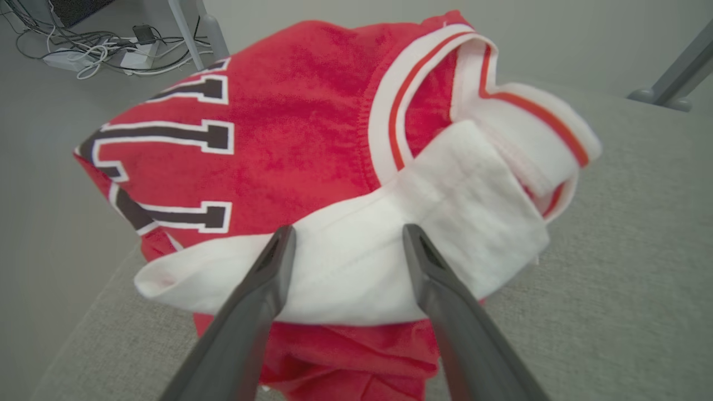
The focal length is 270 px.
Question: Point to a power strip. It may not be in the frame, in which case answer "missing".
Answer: <73, 59>

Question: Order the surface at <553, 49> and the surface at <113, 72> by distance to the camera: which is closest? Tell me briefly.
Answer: The surface at <553, 49> sits closer.

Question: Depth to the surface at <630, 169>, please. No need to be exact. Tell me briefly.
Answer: It's 0.20 meters away.

